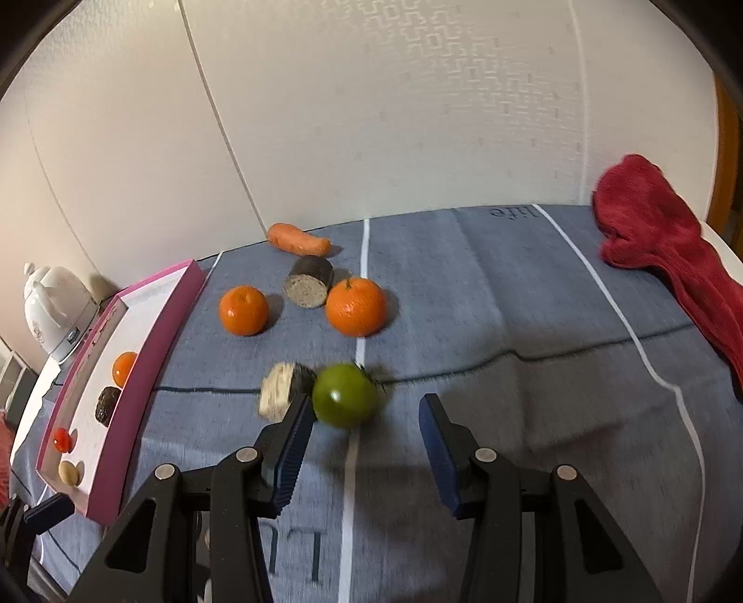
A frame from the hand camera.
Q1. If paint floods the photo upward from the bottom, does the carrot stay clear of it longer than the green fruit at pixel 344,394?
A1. yes

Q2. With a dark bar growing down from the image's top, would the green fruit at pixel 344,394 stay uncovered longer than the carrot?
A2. yes

